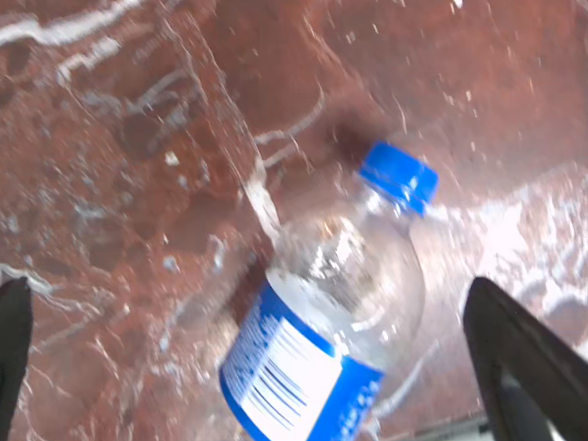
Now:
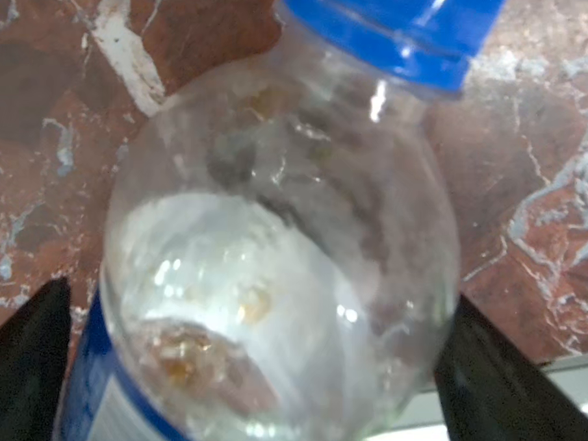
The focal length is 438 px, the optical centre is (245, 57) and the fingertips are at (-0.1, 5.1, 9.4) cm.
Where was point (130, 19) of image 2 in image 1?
[265, 183]
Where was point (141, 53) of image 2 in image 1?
[268, 201]
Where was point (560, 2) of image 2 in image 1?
[460, 183]
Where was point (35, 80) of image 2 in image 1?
[210, 214]
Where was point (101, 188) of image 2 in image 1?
[236, 280]
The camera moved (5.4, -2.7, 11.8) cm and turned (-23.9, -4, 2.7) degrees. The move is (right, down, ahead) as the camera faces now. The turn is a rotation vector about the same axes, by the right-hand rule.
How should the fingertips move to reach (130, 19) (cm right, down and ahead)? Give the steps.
Match in image 1: (265, 183)
Lens distortion: small
Without the rotation = (265, 183) rotated by (23.9, 4, -2.7) degrees = (297, -5)
Disparity in x = 297 − 130 = 167 px
Pixels from centre = 297 − 245 = 52 px
Depth = (focal length × move right − pixels from centre × move ahead) ÷ disparity = (438 × 5.4 − 52 × 11.8) ÷ 167 = (2365.2 − 613.6) ÷ 167 = 1751.6 ÷ 167 = 10.5 cm
Right of the camera = (x − centre x) × depth ÷ focal length = (130 − 245) × 10.5 ÷ 438 = -2.8 cm
Down from the camera = (y − centre y) × depth ÷ focal length = (19 − 57) × 10.5 ÷ 438 = -0.9 cm
Offset = (right, down, depth) − fingertips = (-2.8, -0.9, 10.5) − (-0.1, 5.1, 9.4) = (-2.7, -6.0, 1.1) cm
Between the fingers? no
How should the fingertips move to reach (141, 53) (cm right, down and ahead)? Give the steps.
Match in image 1: (268, 201)
Lens distortion: small
Without the rotation = (268, 201) rotated by (23.9, 4, -2.7) degrees = (300, 12)
Disparity in x = 300 − 141 = 159 px
Pixels from centre = 300 − 245 = 55 px
Depth = (focal length × move right − pixels from centre × move ahead) ÷ disparity = (438 × 5.4 − 55 × 11.8) ÷ 159 = (2365.2 − 649) ÷ 159 = 1716.2 ÷ 159 = 10.8 cm
Right of the camera = (x − centre x) × depth ÷ focal length = (141 − 245) × 10.8 ÷ 438 = -2.6 cm
Down from the camera = (y − centre y) × depth ÷ focal length = (53 − 57) × 10.8 ÷ 438 = -0.1 cm
Offset = (right, down, depth) − fingertips = (-2.6, -0.1, 10.8) − (-0.1, 5.1, 9.4) = (-2.5, -5.2, 1.4) cm
Between the fingers? no
